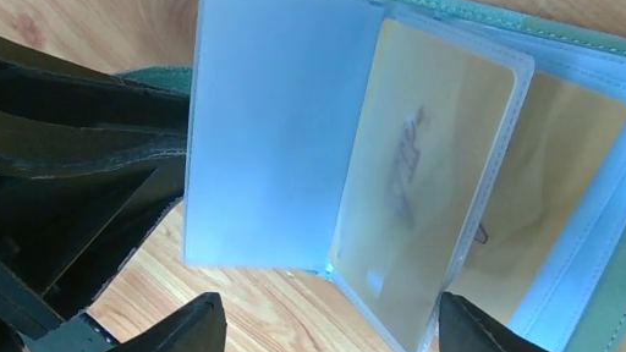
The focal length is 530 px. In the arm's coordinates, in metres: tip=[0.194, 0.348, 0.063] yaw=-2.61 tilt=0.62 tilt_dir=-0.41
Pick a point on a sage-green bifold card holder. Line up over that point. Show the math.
Sage-green bifold card holder: pixel (462, 147)
Spot straight below the gripper: (348, 264)
Error right in the image ≈ 0.037 m
Error up in the image ≈ 0.045 m
Image right, in the arm's axes = (cos(yaw), sin(yaw)) = (cos(-2.61), sin(-2.61)) = (-0.862, -0.507)
Image up, in the arm's axes = (-sin(yaw), cos(yaw)) = (0.507, -0.862)
Move = error right × image right + error up × image up = 0.037 × (-0.862, -0.507) + 0.045 × (0.507, -0.862) = (-0.009, -0.058) m
Goal = tip + move = (0.194, 0.348) + (-0.009, -0.058) = (0.185, 0.290) m
Length of the move = √((-0.009)² + (-0.058)²) = 0.059 m
Already lined up (within 0.02 m)? 0.059 ≥ 0.02, so no
